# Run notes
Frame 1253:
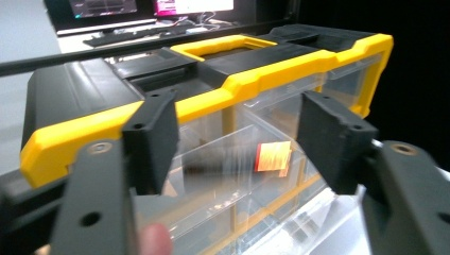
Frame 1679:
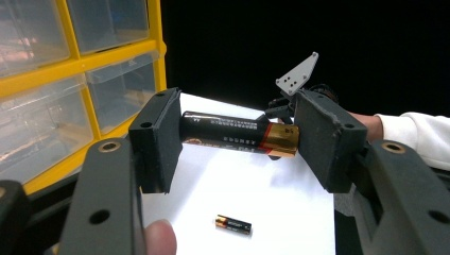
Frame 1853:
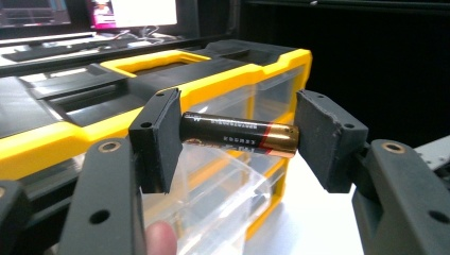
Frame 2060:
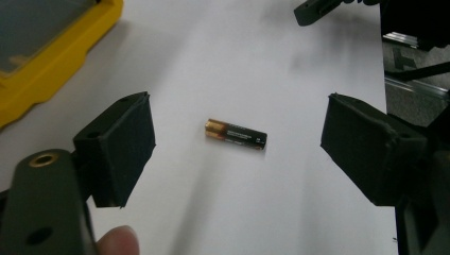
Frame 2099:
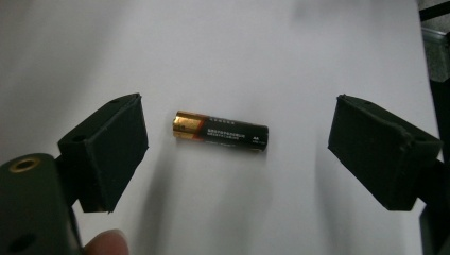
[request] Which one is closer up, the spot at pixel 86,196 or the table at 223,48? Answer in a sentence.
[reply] Looking at the spot at pixel 86,196 and the table at 223,48, what sits nearer the lens is the spot at pixel 86,196.
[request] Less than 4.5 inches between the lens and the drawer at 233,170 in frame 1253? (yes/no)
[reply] No
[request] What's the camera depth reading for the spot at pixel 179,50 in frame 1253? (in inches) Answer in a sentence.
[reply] Relative to the camera, the spot at pixel 179,50 in frame 1253 sits at a depth of 10.5 inches.
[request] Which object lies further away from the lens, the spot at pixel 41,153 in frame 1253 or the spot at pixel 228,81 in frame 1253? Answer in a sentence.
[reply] When the spot at pixel 41,153 in frame 1253 and the spot at pixel 228,81 in frame 1253 are compared by camera distance, the farther is the spot at pixel 228,81 in frame 1253.
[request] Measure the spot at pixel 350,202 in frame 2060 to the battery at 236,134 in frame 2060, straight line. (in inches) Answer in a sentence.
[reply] The distance from the spot at pixel 350,202 in frame 2060 to the battery at 236,134 in frame 2060 is 4.0 inches.
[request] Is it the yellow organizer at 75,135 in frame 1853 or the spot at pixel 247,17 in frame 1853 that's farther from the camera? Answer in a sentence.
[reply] Comparing the yellow organizer at 75,135 in frame 1853 with the spot at pixel 247,17 in frame 1853, the object at greater depth is the spot at pixel 247,17 in frame 1853.
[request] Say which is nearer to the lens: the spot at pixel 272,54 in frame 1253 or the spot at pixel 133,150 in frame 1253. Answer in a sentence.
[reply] Of the spot at pixel 272,54 in frame 1253 and the spot at pixel 133,150 in frame 1253, the shallower in depth is the spot at pixel 133,150 in frame 1253.
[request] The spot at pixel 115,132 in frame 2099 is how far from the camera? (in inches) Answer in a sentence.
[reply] The spot at pixel 115,132 in frame 2099 has a depth from the camera of 2.9 inches.
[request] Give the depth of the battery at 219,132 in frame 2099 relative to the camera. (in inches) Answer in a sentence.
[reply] The battery at 219,132 in frame 2099 lies at roughly 4.5 inches from the camera.
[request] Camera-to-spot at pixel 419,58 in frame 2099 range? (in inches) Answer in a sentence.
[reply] Measured from the camera, the spot at pixel 419,58 in frame 2099 is 6.8 inches away.
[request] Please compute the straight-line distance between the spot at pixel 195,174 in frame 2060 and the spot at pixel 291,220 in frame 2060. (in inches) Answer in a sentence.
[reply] The vector from the spot at pixel 195,174 in frame 2060 to the spot at pixel 291,220 in frame 2060 has a length of 2.9 inches.
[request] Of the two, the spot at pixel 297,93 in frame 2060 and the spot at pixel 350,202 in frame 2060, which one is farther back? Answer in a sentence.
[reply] Between the spot at pixel 297,93 in frame 2060 and the spot at pixel 350,202 in frame 2060, the greater distance from the camera belongs to the spot at pixel 297,93 in frame 2060.
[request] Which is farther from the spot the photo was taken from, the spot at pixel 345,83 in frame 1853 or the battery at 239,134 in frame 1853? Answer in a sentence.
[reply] As for the spot at pixel 345,83 in frame 1853 and the battery at 239,134 in frame 1853, the farther away is the spot at pixel 345,83 in frame 1853.
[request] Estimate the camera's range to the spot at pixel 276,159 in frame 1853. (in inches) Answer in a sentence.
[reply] From the lens, the spot at pixel 276,159 in frame 1853 is about 16.1 inches away.
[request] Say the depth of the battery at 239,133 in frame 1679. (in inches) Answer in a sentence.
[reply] As far as I can tell, the battery at 239,133 in frame 1679 is 4.5 inches from the camera.
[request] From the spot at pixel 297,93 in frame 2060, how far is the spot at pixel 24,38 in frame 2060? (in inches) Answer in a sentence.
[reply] A straight line from the spot at pixel 297,93 in frame 2060 to the spot at pixel 24,38 in frame 2060 would be 9.0 inches long.
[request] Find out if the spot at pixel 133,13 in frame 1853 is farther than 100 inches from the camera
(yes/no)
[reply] No
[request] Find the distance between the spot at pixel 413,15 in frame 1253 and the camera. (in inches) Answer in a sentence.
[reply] The estimated depth of the spot at pixel 413,15 in frame 1253 from the camera is 39.8 inches.
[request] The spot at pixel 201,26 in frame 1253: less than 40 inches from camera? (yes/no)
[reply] No
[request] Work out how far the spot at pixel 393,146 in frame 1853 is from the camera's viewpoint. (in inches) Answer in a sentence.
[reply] The range from the camera to the spot at pixel 393,146 in frame 1853 is 2.9 inches.
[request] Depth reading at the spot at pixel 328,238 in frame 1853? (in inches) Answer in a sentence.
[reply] Along the camera's viewing axis, the spot at pixel 328,238 in frame 1853 is 16.4 inches out.
